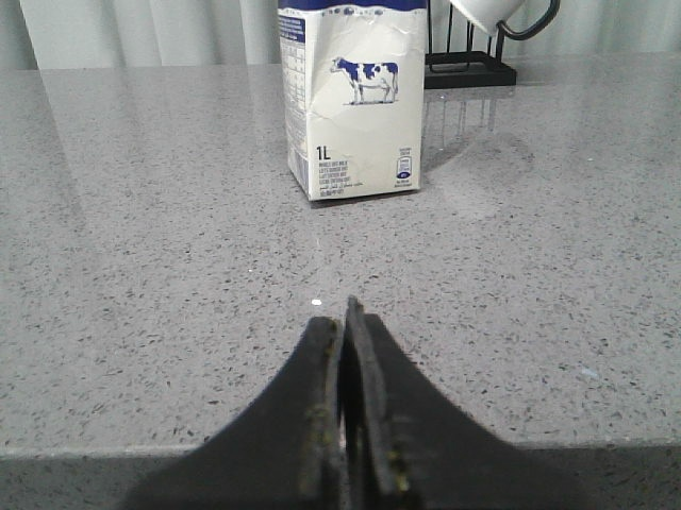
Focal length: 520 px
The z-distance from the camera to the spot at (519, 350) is 20.8 centimeters.
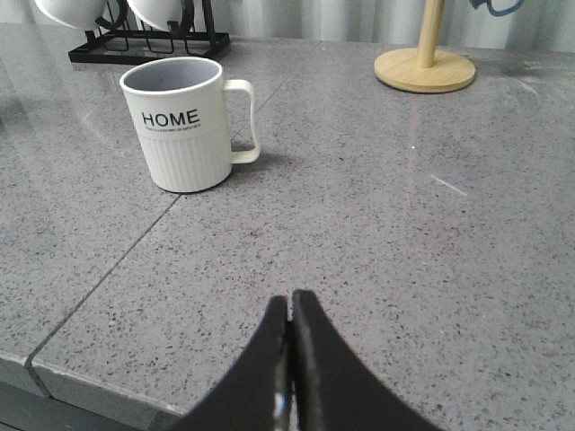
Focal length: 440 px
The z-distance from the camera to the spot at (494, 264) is 30.9 centimeters.
